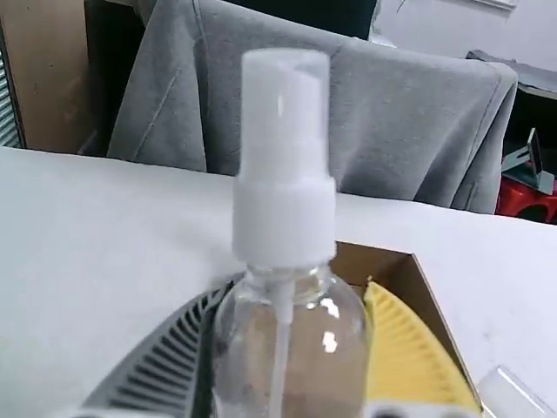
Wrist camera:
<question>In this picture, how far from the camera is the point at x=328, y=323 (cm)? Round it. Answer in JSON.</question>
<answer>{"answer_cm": 12}</answer>
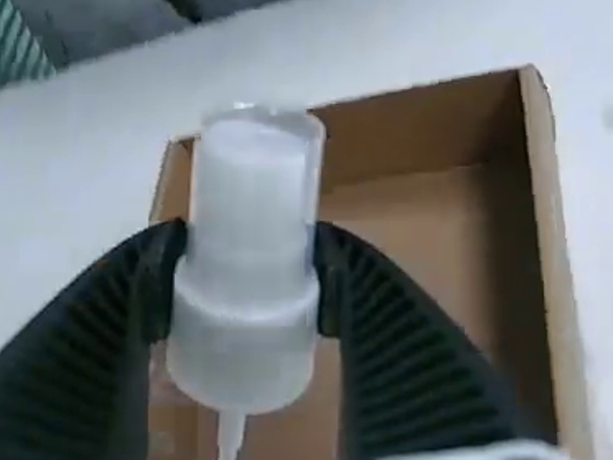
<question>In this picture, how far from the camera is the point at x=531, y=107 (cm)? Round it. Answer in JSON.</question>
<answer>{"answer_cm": 27}</answer>
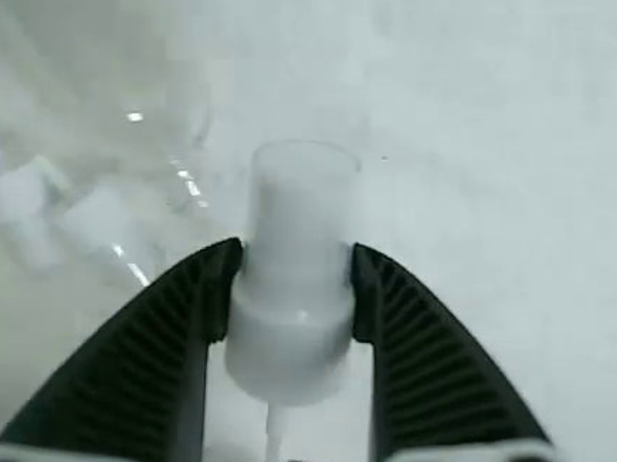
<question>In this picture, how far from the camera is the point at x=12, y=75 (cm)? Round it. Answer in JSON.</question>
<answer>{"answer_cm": 20}</answer>
